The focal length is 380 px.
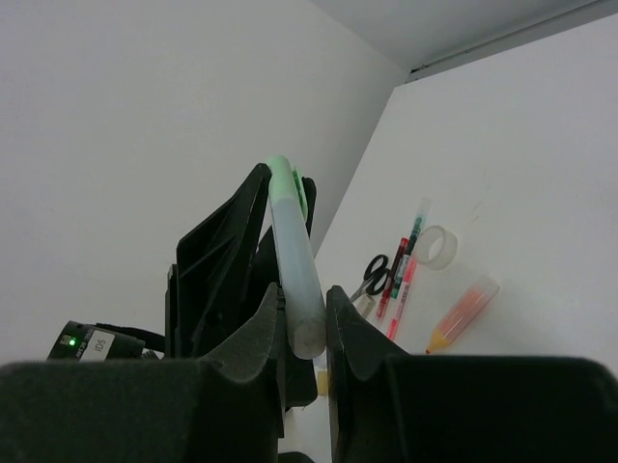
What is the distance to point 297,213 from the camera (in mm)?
166

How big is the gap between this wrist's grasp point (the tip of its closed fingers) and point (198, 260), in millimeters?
95

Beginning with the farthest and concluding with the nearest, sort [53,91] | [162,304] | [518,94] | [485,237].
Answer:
[162,304] → [53,91] → [518,94] → [485,237]

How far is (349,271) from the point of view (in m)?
0.608

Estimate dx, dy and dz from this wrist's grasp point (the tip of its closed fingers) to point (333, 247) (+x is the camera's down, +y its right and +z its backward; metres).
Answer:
(0.001, 0.038, -0.546)

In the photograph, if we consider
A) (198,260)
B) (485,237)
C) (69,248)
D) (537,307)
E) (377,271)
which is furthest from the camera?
(69,248)

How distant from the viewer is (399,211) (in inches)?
21.91

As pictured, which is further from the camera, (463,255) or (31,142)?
(31,142)

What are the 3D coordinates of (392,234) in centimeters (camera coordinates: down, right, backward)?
(0.1, 11.3, -54.8)

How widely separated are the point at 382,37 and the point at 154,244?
0.604m

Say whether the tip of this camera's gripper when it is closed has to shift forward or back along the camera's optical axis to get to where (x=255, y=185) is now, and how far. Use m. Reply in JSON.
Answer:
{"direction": "forward", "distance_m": 0.048}

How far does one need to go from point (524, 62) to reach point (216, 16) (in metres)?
0.531

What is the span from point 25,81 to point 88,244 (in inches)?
11.26

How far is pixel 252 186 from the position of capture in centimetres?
20.0

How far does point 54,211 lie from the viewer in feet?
2.177

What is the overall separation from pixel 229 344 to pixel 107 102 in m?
0.715

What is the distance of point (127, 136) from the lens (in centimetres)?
68.0

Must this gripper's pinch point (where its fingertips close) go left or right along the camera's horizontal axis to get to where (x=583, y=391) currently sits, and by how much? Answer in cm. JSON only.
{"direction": "right", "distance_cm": 2.5}

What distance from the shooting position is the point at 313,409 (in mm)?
540

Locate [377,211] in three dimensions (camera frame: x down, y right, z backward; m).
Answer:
(-0.036, 0.102, -0.612)

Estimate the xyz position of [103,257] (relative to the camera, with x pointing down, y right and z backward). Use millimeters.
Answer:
(43, -392, -704)

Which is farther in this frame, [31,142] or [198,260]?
[31,142]

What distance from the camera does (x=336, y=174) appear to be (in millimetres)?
830

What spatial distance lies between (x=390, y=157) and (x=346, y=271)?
20.9cm

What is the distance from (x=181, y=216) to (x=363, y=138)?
1.376 ft

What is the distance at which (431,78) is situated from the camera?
25.14 inches

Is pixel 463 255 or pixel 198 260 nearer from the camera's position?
pixel 198 260
